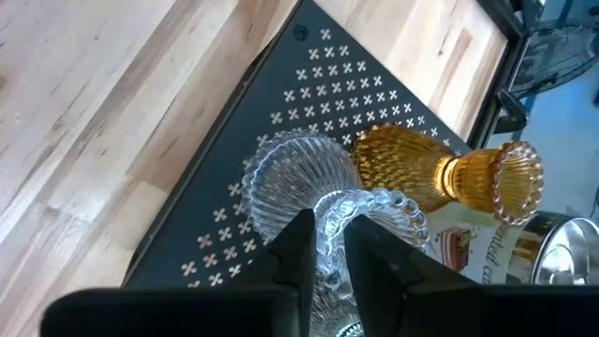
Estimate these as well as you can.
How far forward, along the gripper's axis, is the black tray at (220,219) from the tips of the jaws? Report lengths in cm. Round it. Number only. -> 5
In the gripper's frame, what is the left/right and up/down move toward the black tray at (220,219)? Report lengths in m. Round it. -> 0.06 left, 0.03 down
